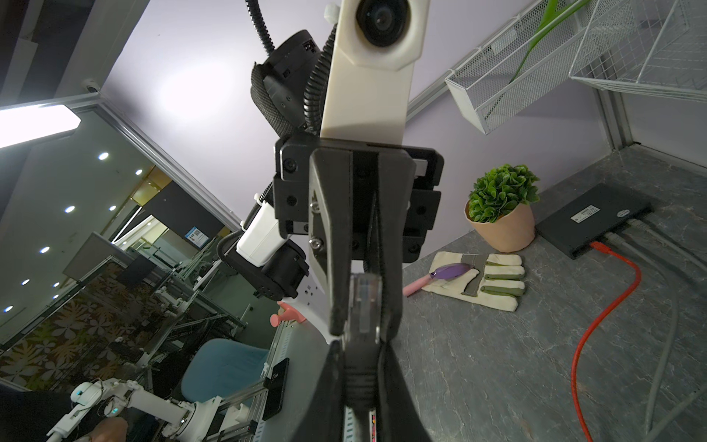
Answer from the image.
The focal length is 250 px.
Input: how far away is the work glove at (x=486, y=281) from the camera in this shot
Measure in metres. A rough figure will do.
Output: 0.59 metres.
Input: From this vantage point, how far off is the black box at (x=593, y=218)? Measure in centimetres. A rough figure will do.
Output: 51 centimetres.
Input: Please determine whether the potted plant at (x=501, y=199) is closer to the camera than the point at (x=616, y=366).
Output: No.
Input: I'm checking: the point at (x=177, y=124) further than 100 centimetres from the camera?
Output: No.
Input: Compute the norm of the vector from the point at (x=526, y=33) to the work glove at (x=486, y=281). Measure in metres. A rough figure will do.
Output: 0.52 metres.
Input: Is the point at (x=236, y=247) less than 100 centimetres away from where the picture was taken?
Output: Yes.
